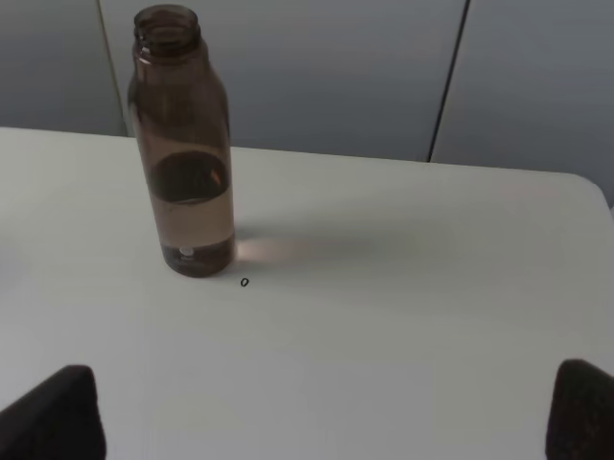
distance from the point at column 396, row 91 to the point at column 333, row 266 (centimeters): 29.3
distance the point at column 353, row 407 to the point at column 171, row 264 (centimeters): 18.8
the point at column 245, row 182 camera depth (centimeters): 56.9
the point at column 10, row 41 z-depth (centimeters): 70.3
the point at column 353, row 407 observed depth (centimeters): 42.1
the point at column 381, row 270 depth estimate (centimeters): 50.9
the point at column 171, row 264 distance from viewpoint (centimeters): 48.6
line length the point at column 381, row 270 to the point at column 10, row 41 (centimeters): 53.0
